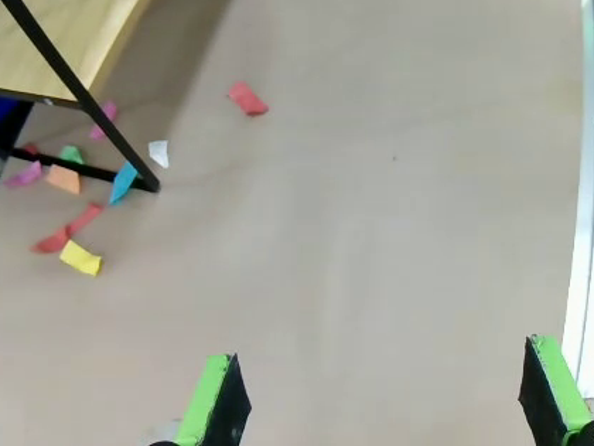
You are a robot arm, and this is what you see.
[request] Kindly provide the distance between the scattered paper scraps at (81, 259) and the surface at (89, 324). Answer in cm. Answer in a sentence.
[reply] Between the scattered paper scraps at (81, 259) and the surface at (89, 324), the distance is 6.3 cm.
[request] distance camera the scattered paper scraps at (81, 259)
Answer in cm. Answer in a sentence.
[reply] The scattered paper scraps at (81, 259) sits 46.6 cm from the camera.
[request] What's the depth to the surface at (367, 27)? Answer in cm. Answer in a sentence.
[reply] The depth of the surface at (367, 27) is 52.7 cm.
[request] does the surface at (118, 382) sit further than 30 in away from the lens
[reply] No
